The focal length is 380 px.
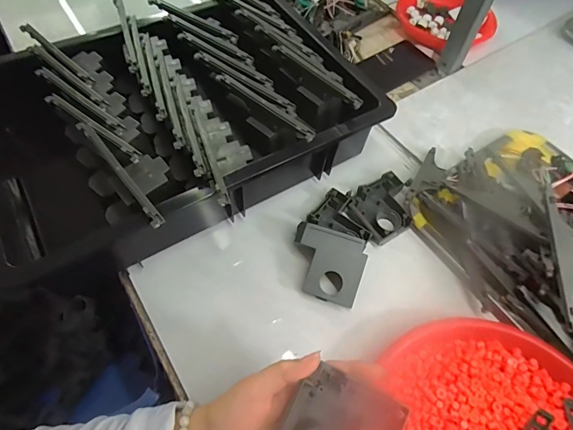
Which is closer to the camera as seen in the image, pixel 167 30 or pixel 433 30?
pixel 167 30

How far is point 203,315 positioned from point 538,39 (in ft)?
2.551

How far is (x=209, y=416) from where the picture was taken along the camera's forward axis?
29.0 centimetres

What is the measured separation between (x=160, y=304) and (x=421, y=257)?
33.3 centimetres

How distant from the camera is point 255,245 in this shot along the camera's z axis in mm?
455

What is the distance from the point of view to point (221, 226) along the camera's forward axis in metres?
0.461

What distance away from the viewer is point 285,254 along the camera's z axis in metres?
0.451

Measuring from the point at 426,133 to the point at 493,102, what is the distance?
152 mm

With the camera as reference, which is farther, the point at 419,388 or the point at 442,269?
the point at 442,269

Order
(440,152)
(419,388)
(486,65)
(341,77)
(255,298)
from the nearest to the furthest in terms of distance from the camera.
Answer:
(419,388)
(255,298)
(341,77)
(440,152)
(486,65)

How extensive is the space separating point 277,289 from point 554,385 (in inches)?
11.59

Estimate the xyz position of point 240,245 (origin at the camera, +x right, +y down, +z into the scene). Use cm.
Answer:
(-5.5, 3.6, 45.4)

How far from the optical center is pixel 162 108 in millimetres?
406

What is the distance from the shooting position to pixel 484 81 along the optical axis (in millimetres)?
641

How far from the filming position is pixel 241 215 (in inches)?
18.44

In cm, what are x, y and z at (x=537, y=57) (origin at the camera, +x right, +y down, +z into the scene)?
(45.7, -28.7, 67.3)

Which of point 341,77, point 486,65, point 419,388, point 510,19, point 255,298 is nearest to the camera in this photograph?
point 419,388

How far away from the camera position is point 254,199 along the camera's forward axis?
47.5 centimetres

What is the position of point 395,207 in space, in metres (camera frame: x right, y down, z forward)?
(0.141, -0.011, 0.483)

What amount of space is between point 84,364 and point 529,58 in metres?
1.010

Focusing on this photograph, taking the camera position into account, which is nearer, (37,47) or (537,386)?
(537,386)

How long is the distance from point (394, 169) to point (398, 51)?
10.72 inches

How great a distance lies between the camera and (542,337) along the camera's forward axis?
1.267ft
